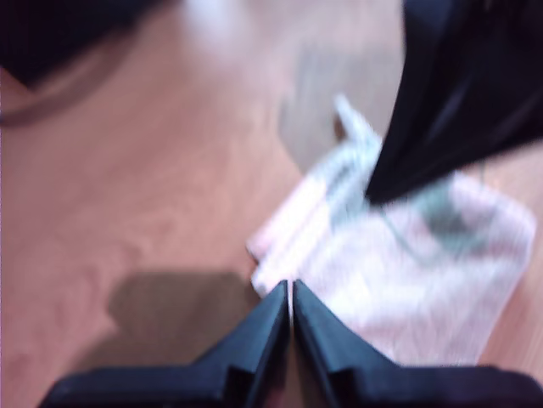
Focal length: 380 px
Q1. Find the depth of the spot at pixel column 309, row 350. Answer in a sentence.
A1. Measured from the camera, the spot at pixel column 309, row 350 is 3.7 in away.

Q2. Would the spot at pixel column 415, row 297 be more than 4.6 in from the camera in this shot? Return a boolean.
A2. True

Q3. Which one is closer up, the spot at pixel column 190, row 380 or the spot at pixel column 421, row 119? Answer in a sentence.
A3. Of the spot at pixel column 190, row 380 and the spot at pixel column 421, row 119, the lower depth value goes to the spot at pixel column 190, row 380.

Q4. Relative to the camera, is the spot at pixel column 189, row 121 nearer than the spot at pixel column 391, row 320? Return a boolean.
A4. False

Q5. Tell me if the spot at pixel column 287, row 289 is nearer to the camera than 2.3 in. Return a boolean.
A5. False

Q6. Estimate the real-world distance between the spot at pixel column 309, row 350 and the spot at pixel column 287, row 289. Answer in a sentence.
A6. The spot at pixel column 309, row 350 and the spot at pixel column 287, row 289 are 1.3 in apart.

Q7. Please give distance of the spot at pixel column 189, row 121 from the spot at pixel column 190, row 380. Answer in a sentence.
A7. From the spot at pixel column 189, row 121 to the spot at pixel column 190, row 380 it is 11.2 in.

